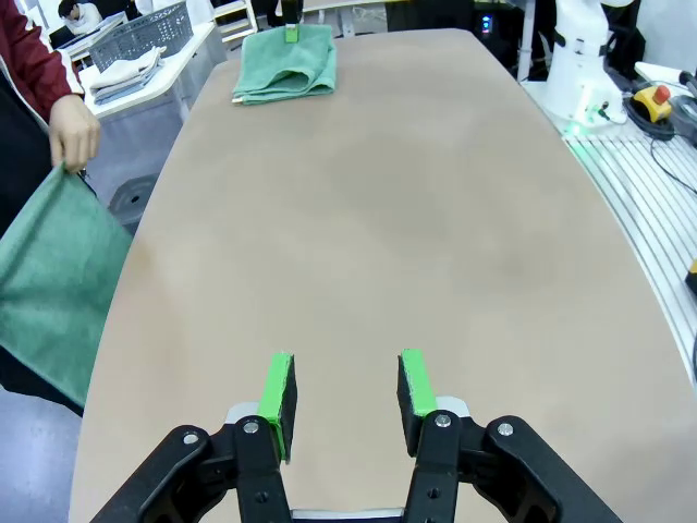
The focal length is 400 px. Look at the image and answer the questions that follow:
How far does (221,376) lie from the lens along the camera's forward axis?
0.34 metres

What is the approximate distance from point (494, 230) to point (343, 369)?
21.5cm

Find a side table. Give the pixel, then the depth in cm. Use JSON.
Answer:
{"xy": [191, 49], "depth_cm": 98.7}

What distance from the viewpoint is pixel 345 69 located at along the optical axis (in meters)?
0.69

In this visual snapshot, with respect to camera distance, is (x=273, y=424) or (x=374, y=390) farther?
(x=374, y=390)

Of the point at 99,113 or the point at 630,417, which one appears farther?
the point at 99,113

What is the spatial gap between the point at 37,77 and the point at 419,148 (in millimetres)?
573

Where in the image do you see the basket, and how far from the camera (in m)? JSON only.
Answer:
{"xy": [136, 31], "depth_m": 0.875}

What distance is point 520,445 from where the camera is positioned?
0.294 ft

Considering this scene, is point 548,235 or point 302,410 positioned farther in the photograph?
point 548,235

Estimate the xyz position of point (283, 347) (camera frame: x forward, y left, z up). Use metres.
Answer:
(0.348, 0.057, -0.071)

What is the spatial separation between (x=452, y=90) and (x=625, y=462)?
0.57m

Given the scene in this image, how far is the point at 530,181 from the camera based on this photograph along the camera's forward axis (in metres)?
0.44

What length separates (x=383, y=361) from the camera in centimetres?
32.8

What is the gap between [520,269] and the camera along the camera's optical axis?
0.36 meters

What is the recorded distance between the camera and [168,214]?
19.24 inches

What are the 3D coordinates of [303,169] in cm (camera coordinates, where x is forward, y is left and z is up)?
(50.3, 5.7, 12.9)

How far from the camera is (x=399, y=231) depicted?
414 millimetres

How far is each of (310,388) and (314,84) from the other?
20.18 inches
